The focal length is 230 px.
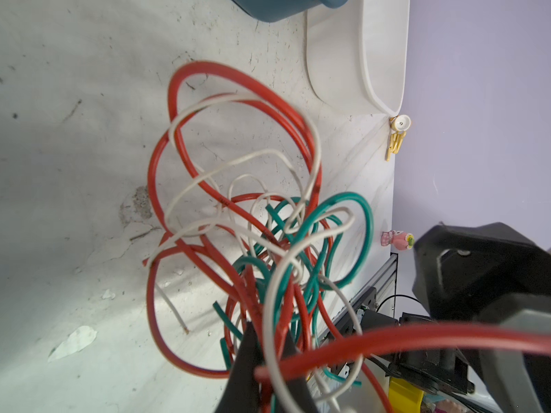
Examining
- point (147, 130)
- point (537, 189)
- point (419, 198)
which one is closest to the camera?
point (147, 130)

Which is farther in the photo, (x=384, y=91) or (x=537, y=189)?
(x=537, y=189)

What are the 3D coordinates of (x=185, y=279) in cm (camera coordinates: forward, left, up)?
(15.6, 6.1, -4.6)

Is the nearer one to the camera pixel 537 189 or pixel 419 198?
pixel 537 189

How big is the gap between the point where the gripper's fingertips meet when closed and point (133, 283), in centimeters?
8.5

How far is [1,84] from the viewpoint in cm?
8.7

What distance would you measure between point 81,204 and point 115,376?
0.298 feet

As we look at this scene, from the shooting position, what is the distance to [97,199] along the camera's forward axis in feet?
0.374

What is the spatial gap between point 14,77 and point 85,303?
0.098 meters

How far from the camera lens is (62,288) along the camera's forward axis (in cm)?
10.6

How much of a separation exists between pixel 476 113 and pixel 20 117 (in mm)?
727

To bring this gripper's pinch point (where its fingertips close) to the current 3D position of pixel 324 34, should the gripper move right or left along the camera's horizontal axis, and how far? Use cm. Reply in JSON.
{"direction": "right", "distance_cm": 5.0}

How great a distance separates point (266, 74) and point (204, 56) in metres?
0.064

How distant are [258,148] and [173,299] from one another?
12.6 cm

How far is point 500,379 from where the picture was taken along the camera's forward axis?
9.8 cm

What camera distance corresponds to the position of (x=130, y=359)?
0.434 ft

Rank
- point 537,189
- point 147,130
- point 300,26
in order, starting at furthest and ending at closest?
point 537,189 → point 300,26 → point 147,130

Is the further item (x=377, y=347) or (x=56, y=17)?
(x=56, y=17)

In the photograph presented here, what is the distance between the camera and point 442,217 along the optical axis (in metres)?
0.594

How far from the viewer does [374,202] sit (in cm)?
47.1

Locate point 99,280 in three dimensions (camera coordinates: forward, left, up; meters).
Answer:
(0.117, 0.091, -0.036)

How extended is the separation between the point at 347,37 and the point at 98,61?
190 mm

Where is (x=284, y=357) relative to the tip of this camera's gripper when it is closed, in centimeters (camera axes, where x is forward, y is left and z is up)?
(-1.9, -0.7, 0.4)

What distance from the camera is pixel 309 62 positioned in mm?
239

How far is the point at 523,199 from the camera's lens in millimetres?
503

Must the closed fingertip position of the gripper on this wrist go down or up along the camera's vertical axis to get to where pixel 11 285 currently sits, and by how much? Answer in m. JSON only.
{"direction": "up", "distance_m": 0.019}

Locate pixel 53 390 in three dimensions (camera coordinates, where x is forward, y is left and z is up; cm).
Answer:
(10.6, 10.4, -8.1)
